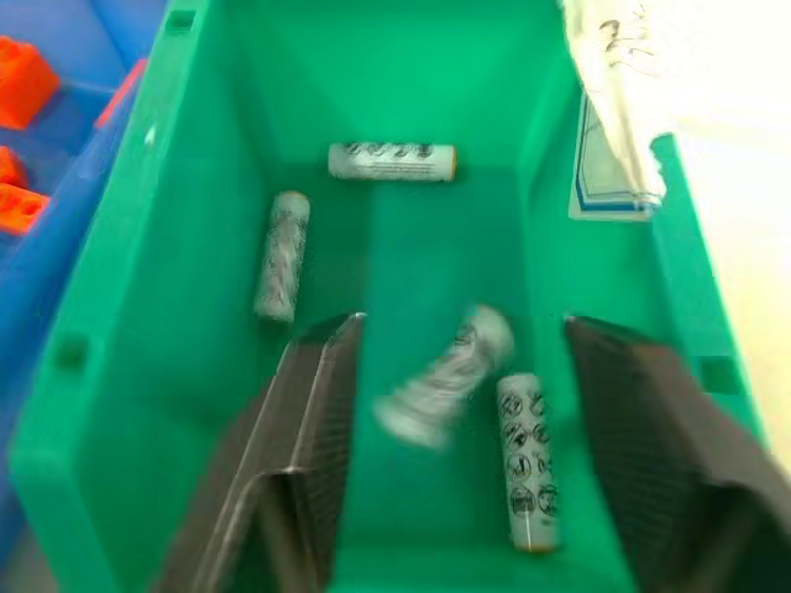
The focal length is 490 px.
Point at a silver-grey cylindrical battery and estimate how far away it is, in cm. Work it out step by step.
Pixel: (532, 488)
Endpoints: (520, 375), (537, 552)
Span in pixels = sqrt((537 - 520)^2 + (552 - 375)^2) = 178 px
Physical span ≈ 5.6 cm
Depth = focal length * physical span / span in pixels = 490 * 5.6 / 178 = 15.4 cm
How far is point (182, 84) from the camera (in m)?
0.129
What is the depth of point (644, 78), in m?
0.126
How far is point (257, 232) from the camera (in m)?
0.205
